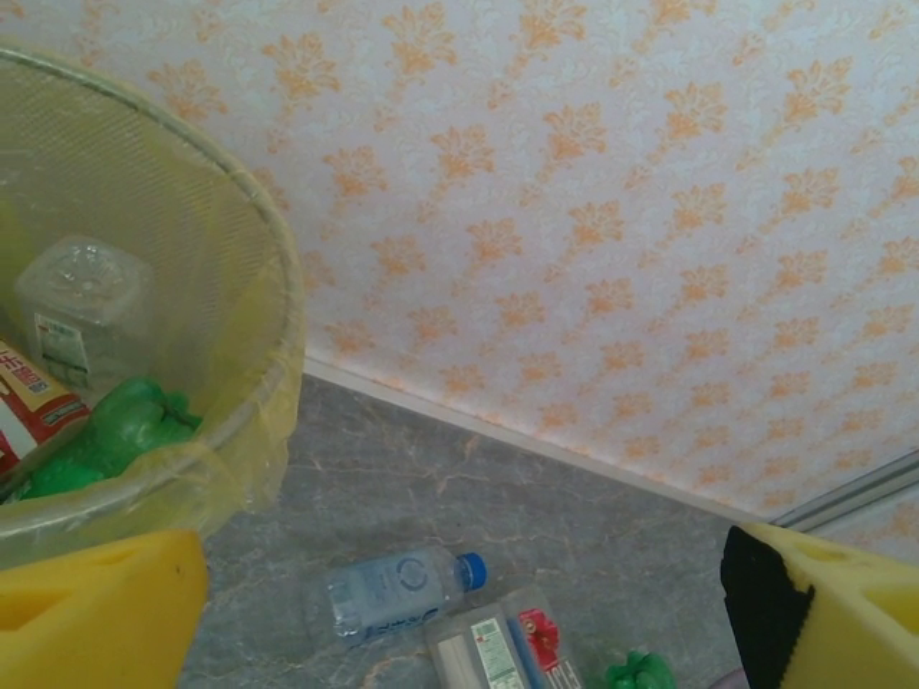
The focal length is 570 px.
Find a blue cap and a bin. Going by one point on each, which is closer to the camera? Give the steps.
Blue cap: at (474, 573), depth ≈ 51.5 cm
Bin: at (101, 164), depth ≈ 32.5 cm
Depths: 32.5 < 51.5
Closer: bin
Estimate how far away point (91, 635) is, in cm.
6.8
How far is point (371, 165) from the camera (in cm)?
48.6
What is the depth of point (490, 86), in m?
0.439
